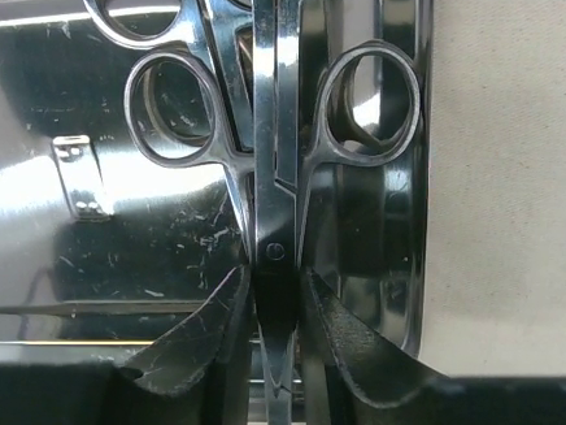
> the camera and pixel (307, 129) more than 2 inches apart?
Yes.
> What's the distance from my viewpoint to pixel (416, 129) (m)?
0.119 metres.
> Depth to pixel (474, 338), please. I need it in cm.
15.4 centimetres.
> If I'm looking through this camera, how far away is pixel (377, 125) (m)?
0.120 metres.
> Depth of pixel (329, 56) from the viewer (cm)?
11.5 centimetres.
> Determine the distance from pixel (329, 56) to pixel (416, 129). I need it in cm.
2.6 centimetres.
